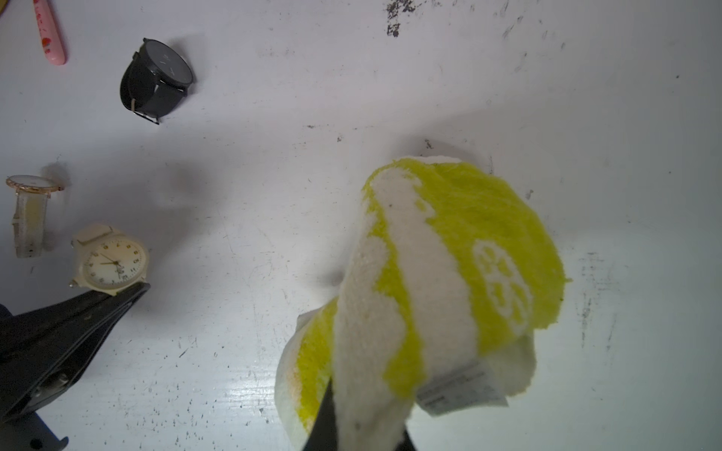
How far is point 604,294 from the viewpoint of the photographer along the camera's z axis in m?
0.190

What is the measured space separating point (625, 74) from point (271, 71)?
0.296 meters

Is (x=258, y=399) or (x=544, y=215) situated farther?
(x=258, y=399)

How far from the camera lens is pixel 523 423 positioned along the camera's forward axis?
19.1 cm

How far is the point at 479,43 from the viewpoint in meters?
0.215

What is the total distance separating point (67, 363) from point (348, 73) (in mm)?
279

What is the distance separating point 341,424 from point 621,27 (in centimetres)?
31.9

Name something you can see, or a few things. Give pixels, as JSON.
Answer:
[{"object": "pale strap", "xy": [29, 210]}]

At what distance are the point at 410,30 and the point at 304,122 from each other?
0.121 m

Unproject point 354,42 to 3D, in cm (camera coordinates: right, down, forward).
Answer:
(-0.4, -15.2, 23.0)

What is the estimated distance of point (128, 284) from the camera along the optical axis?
156 mm

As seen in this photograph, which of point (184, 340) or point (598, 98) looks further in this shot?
point (184, 340)

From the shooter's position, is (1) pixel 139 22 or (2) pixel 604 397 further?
(1) pixel 139 22

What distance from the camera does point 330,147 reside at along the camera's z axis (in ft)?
0.740

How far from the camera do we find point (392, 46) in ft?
0.739

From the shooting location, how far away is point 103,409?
0.237 metres

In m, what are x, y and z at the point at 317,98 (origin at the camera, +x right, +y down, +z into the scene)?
(-0.037, -0.105, 0.231)

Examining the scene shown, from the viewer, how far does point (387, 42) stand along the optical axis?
22.6cm
